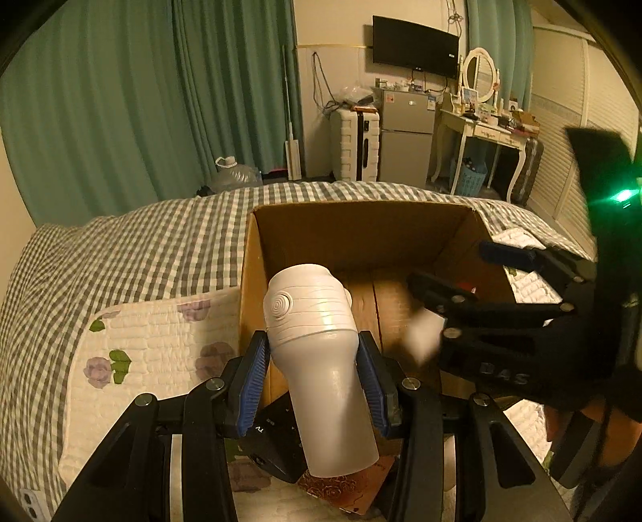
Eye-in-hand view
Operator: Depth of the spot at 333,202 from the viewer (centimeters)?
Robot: 19.8cm
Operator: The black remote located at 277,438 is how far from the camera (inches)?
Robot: 4.8in
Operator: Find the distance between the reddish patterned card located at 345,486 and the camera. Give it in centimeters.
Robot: 16.0cm
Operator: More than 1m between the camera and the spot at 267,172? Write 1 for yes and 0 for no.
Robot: 1
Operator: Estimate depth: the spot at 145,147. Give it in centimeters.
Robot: 105.7cm
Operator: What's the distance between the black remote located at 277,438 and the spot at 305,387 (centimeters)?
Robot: 5.5cm
